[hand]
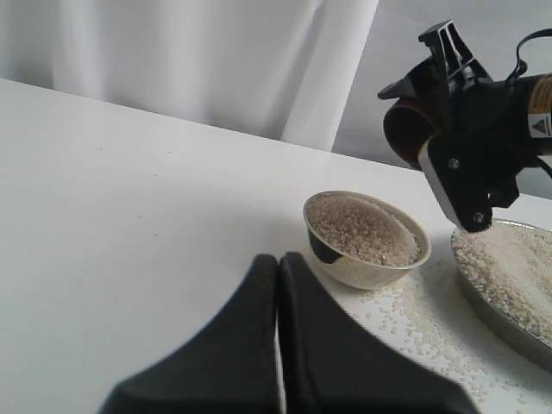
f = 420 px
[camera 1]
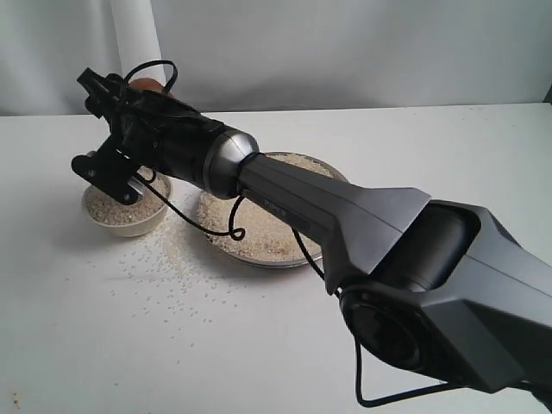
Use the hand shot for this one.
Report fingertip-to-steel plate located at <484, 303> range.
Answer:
The steel plate located at <484, 303> sits 33.4 centimetres from the gripper's fingertips.
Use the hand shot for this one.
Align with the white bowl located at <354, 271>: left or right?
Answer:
The side of the gripper that the white bowl located at <354, 271> is on is the right.
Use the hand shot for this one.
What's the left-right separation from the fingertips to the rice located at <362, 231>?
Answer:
The horizontal offset in the image from the tool tip to the rice located at <362, 231> is 8.8 centimetres right.
